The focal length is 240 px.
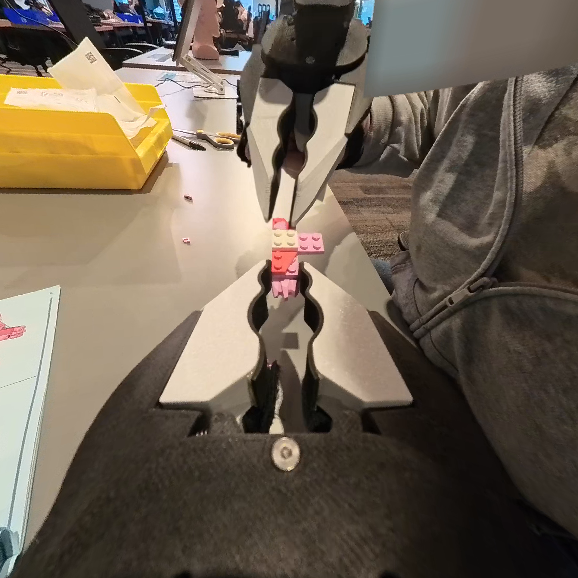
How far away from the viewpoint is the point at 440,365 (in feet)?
0.661

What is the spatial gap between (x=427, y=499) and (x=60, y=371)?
0.241 metres

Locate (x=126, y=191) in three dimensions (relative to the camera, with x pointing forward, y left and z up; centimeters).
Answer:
(37.4, 25.0, 15.1)

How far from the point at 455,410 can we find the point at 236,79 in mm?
1626

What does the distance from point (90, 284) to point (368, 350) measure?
0.277 metres

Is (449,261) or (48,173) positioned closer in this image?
(449,261)

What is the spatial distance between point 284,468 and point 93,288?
27.1 cm

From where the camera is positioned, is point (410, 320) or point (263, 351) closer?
point (263, 351)

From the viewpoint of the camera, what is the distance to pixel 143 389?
6.7 centimetres

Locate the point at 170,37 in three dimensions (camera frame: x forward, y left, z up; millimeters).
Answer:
(4520, 2213, 4693)

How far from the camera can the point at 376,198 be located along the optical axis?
1.907 metres

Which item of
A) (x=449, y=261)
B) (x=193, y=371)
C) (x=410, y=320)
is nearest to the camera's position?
(x=193, y=371)

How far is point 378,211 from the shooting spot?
1740 mm

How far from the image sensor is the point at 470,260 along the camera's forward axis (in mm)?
171

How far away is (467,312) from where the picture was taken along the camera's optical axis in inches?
6.70

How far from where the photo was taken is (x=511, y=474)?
15.3cm

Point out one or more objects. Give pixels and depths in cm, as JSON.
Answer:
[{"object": "small pink-and-red lego build", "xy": [284, 253], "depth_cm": 14.6}, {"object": "yellow bin", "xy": [78, 150], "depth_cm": 32.4}, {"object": "grey zip hoodie", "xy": [488, 250], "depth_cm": 16.0}, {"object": "grey worktop", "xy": [94, 250], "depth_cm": 27.6}]

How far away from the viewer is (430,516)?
4.2 centimetres
